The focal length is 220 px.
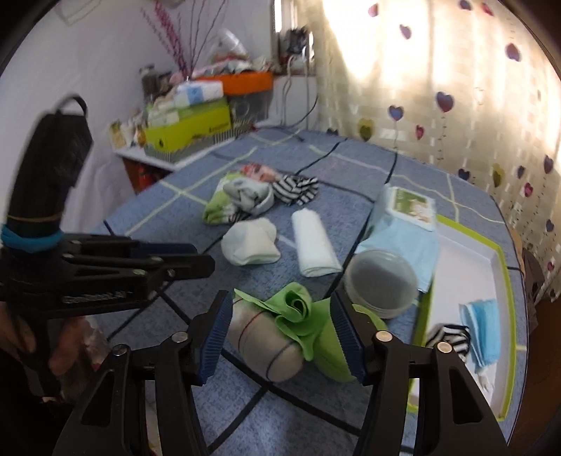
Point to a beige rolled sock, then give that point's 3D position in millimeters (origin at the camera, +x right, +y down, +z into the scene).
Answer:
(263, 344), at (-12, 79, 148)

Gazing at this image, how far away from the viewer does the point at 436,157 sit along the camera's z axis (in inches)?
20.82

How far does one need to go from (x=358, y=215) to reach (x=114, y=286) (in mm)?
319

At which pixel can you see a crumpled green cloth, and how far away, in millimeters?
[295, 312], 158 millimeters

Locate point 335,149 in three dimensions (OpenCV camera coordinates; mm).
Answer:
(147, -233, 521)

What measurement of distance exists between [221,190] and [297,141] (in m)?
0.337

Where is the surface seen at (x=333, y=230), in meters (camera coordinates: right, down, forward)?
(0.076, -0.010, 0.298)

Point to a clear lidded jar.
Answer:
[382, 284]

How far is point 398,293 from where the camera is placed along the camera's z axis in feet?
0.528

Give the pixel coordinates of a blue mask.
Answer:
(484, 326)

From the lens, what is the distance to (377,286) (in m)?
0.169

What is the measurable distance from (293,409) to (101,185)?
4.066 ft

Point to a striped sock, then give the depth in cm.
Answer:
[451, 337], 14.9 cm

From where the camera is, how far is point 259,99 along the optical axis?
2.395ft

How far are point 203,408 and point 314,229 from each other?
9.42 inches

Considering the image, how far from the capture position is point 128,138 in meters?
0.773

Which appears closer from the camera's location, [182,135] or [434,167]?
[434,167]

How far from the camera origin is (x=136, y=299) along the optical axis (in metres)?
0.089

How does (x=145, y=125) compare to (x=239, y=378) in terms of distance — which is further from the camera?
(x=145, y=125)

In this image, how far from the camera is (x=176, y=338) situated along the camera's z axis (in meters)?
0.072

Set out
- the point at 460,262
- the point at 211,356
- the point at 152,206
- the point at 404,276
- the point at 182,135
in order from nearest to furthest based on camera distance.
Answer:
the point at 211,356 < the point at 404,276 < the point at 460,262 < the point at 152,206 < the point at 182,135

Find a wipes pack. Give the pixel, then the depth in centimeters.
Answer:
(410,210), 21.9 centimeters

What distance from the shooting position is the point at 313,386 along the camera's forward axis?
0.519ft
